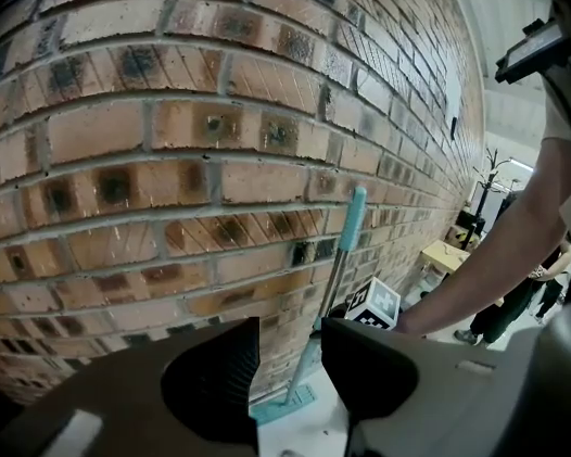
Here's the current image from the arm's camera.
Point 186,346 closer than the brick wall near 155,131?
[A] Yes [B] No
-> A
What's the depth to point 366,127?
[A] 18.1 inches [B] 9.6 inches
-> B
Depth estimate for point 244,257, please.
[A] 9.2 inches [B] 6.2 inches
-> A
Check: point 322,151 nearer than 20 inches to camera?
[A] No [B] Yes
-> B
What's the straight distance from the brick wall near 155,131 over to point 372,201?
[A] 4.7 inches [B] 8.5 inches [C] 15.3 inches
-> C
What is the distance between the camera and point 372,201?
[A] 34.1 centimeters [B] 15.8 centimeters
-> A
